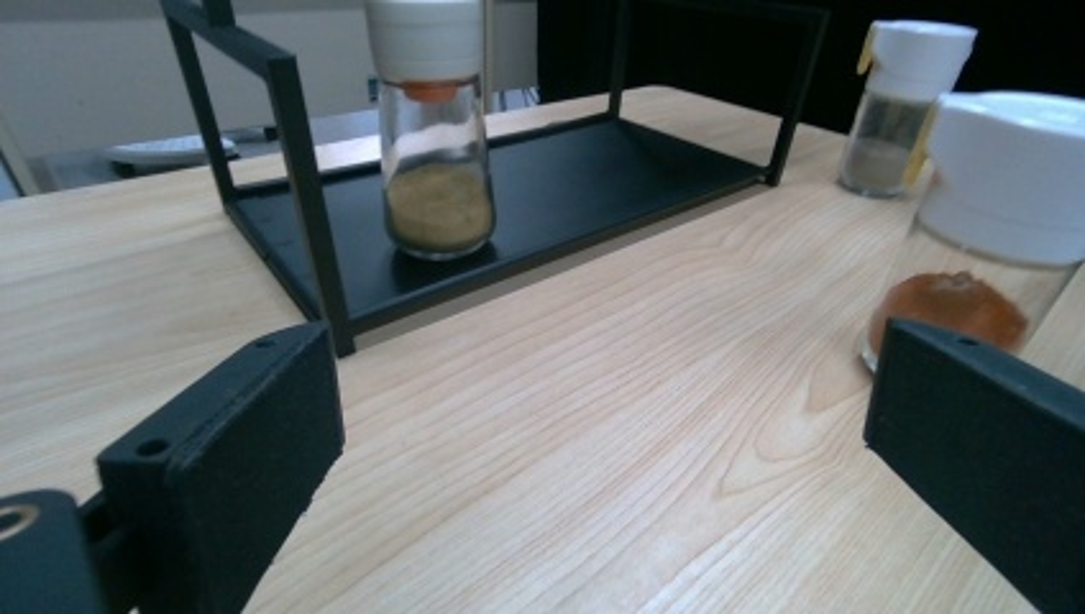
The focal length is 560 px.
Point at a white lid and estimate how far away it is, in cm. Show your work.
Position in the image: (1004, 200)
Edge pixels: (1001, 93), (1001, 254)
Size in pixels = 254 - 93 = 161 px
Real size ≈ 6.5 cm
Distance = focal length · real size / size in pixels = 560 · 6.5 / 161 = 22.6 cm
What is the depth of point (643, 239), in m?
0.390
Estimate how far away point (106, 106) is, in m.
1.247
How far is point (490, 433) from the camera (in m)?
0.233
